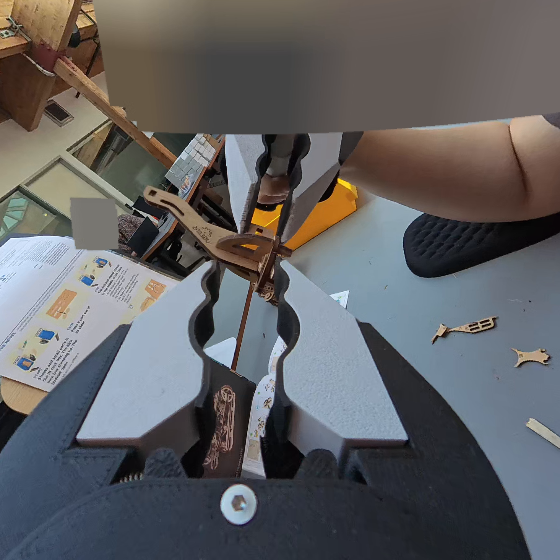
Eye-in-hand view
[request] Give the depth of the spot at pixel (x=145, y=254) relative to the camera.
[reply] Approximately 2682mm.
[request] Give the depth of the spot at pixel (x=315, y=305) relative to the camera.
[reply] Approximately 103mm.
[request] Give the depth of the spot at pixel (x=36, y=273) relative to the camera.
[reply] Approximately 517mm.
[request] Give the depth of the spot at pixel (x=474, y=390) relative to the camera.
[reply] Approximately 328mm.
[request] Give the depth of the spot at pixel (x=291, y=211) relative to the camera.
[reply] Approximately 162mm.
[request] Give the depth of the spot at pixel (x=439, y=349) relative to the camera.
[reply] Approximately 377mm.
